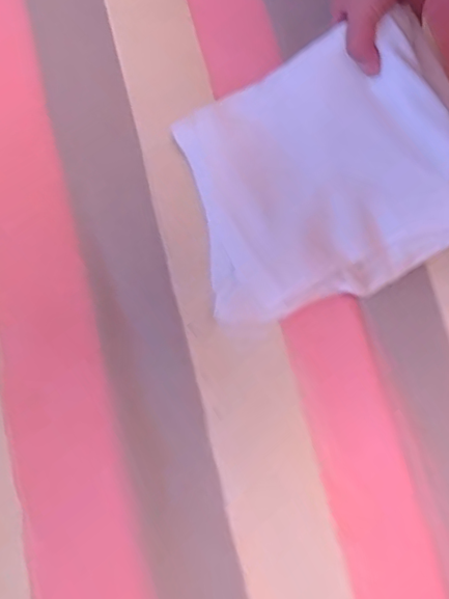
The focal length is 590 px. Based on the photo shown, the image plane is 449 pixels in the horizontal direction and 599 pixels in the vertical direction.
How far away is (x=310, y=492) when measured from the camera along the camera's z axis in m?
0.54

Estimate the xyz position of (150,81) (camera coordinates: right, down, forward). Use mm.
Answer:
(-75, -232, 603)

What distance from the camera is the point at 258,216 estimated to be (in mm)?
505

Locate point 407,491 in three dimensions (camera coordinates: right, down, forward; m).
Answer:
(0.159, 0.153, 0.523)

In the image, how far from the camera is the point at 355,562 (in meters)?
0.52

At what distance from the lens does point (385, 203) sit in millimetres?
475

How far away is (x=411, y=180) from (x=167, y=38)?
1.025 ft

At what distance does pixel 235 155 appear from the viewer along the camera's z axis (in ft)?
1.63

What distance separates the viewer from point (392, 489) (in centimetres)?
52.6

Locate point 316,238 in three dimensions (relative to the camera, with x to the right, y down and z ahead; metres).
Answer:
(0.081, -0.056, 0.498)

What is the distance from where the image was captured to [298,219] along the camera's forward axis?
498mm

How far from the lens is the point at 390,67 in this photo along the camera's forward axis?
427mm

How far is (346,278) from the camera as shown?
49.8cm
